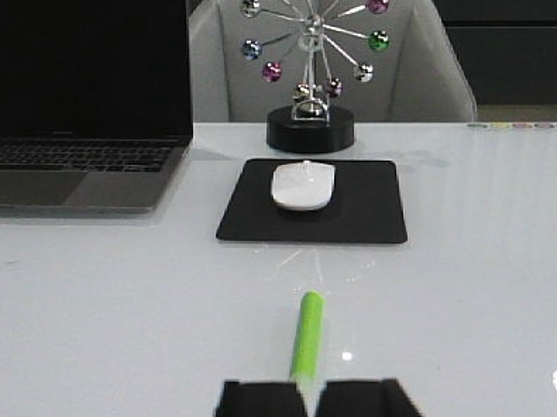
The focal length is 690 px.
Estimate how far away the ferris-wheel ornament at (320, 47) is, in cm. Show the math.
True size ≈ 16.3 cm
Edges: (241, 47), (387, 47)
Apparent size = 387 - 241 = 146 px
Distance from the camera = focal length × true size / apparent size = 690 × 16.3 / 146 = 77.0 cm
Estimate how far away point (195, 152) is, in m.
0.797
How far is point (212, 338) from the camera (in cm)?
45.7
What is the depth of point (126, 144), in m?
0.792
